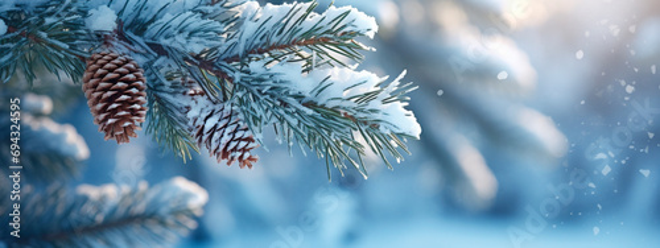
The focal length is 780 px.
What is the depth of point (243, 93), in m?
0.442
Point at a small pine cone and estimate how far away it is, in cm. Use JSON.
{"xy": [115, 94], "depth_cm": 44.7}
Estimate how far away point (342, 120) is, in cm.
44.1
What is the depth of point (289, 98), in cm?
44.0
